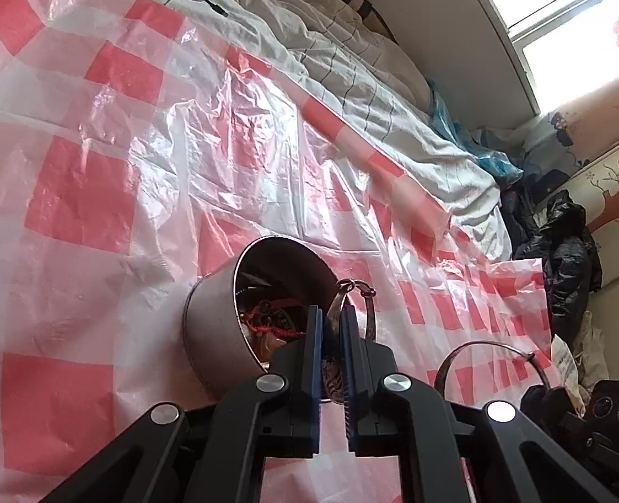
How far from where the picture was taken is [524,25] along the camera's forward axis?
3.044ft

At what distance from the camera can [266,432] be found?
0.238 ft

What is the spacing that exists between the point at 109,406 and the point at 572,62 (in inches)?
67.01

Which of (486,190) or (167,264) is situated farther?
(486,190)

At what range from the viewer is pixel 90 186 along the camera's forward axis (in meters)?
0.147

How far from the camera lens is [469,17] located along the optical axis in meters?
0.810

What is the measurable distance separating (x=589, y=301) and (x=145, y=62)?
1.790 meters

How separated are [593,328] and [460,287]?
1.085 m

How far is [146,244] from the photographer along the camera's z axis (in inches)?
6.47

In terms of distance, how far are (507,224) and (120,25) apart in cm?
114.8

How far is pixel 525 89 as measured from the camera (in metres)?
1.028

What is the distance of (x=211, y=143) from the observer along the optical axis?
24.2 centimetres

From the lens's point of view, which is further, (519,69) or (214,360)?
(519,69)

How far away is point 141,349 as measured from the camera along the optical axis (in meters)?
0.144

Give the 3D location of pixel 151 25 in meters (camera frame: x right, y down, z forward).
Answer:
(-0.146, -0.200, 0.232)

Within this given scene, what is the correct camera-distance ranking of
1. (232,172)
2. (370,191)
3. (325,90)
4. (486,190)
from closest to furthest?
(232,172) < (370,191) < (325,90) < (486,190)

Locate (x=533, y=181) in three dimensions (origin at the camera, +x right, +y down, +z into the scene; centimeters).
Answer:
(90.8, -27.5, 114.4)

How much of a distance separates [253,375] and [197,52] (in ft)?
0.915

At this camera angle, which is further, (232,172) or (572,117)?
(572,117)

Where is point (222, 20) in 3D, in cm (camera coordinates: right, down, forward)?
(-11.1, -28.1, 33.8)

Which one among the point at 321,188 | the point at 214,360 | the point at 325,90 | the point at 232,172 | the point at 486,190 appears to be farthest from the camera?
the point at 486,190

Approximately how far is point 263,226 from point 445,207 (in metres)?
0.370

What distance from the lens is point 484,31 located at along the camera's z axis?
2.780ft
